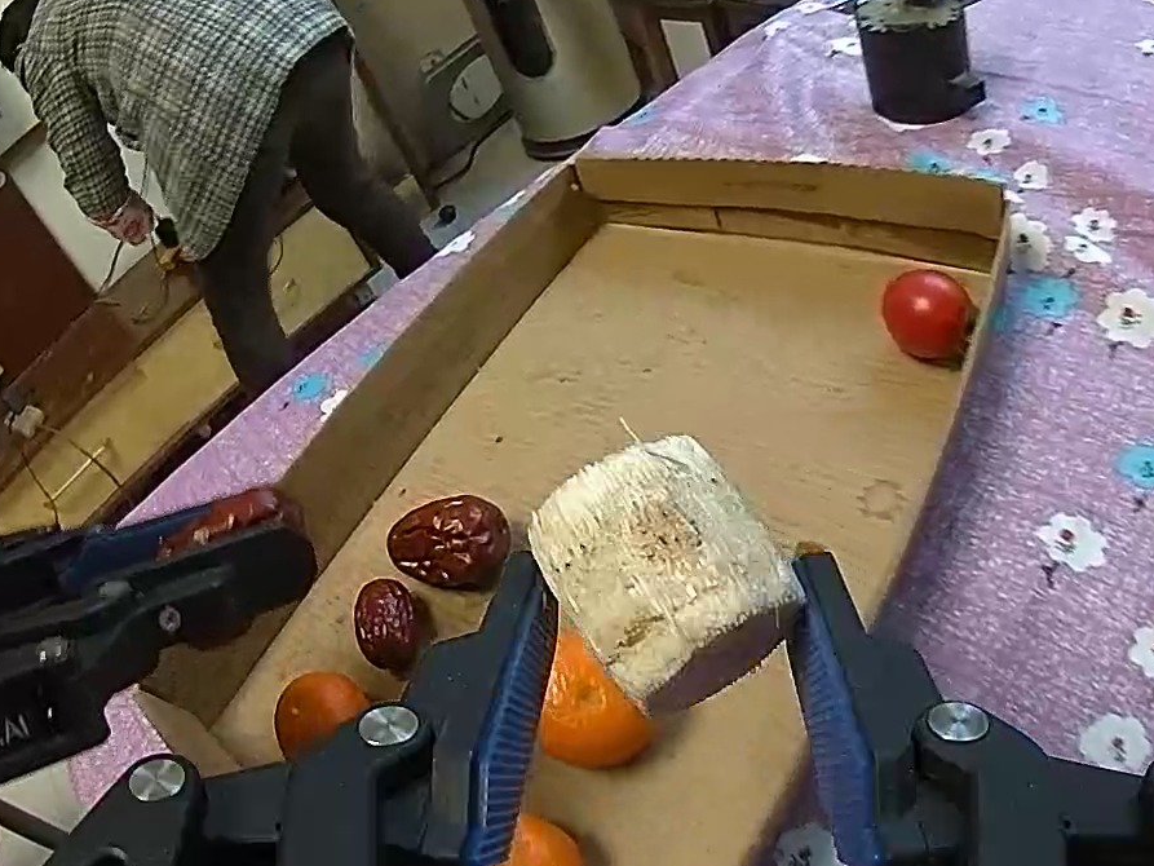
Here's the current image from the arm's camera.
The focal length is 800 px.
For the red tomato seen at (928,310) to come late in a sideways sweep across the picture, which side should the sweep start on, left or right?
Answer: Left.
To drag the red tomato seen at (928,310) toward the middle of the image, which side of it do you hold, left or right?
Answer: Left.
